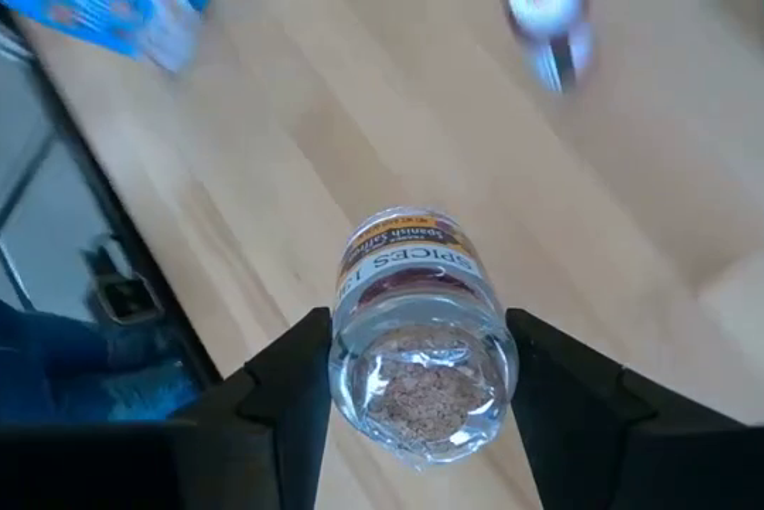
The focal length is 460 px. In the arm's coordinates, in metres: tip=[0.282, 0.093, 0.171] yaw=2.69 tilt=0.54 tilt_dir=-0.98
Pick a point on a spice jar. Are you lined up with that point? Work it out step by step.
Spice jar: pixel (423, 366)
Where the gripper would land: (423, 329)
Offset right in the picture ≈ 0.009 m
Offset up in the picture ≈ -0.001 m
Picture right, in the arm's axes = (cos(yaw), sin(yaw)) = (cos(2.69), sin(2.69)) = (-0.900, 0.436)
Picture up, in the arm's axes = (-sin(yaw), cos(yaw)) = (-0.436, -0.900)
Move = offset right × picture right + offset up × picture up = 0.009 × (-0.900, 0.436) + (-0.001) × (-0.436, -0.900) = (-0.008, 0.005) m
Goal = tip + move = (0.282, 0.093) + (-0.008, 0.005) = (0.274, 0.098) m
Length of the move = √((-0.008)² + 0.005²) = 0.009 m
Lined up (within 0.02 m)? 0.009 < 0.02, so yes
